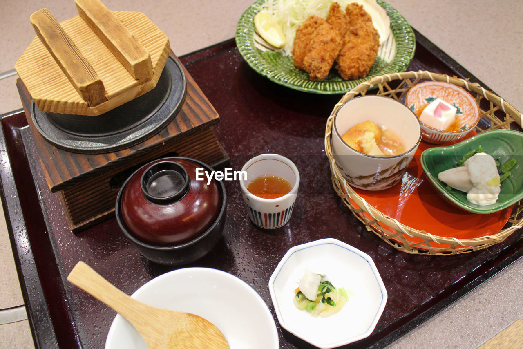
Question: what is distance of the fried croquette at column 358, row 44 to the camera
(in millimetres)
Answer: 544 millimetres.

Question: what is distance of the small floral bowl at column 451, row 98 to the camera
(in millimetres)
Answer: 487 millimetres.

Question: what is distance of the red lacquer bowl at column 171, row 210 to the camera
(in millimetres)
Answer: 356 millimetres.

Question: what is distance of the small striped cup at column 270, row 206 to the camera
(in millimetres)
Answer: 398 millimetres.

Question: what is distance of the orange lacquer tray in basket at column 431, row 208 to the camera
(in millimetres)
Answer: 430 millimetres.

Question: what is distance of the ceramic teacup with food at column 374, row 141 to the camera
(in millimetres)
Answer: 431 millimetres.

